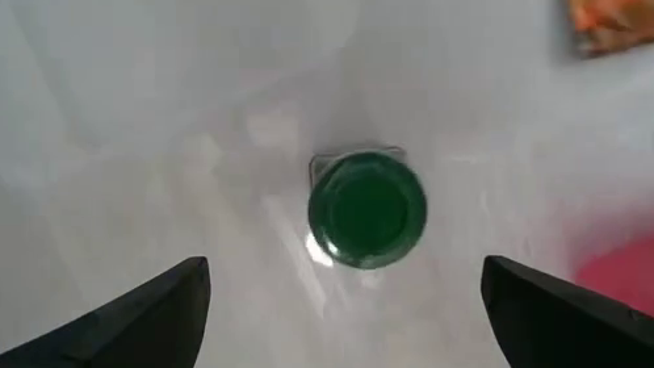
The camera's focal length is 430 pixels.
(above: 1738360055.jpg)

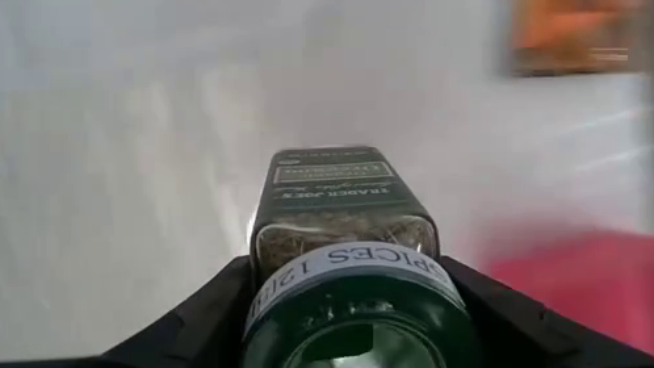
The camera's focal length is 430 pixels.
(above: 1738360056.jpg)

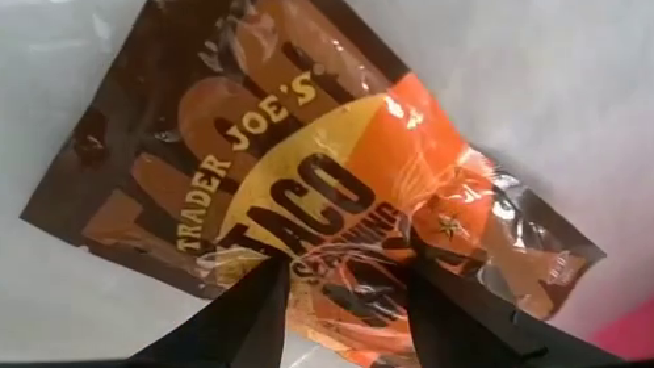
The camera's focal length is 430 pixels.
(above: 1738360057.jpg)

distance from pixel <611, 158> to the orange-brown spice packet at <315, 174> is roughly 8.1 centimetres
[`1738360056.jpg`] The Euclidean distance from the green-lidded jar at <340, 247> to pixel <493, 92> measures 24.8 centimetres.
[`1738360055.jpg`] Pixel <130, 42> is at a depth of 25.1 centimetres.
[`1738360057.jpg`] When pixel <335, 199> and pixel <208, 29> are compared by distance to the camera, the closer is pixel <208, 29>.
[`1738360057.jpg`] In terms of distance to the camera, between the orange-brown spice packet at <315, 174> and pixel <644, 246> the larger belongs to pixel <644, 246>.
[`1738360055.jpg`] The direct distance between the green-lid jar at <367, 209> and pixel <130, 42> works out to 19.2 centimetres.
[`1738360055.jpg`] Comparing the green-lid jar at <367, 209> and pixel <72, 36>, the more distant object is pixel <72, 36>.
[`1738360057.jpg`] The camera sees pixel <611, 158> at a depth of 11.5 centimetres.
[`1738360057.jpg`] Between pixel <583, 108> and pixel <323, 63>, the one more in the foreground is pixel <323, 63>.
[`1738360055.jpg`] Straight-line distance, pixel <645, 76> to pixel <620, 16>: 4.5 centimetres.
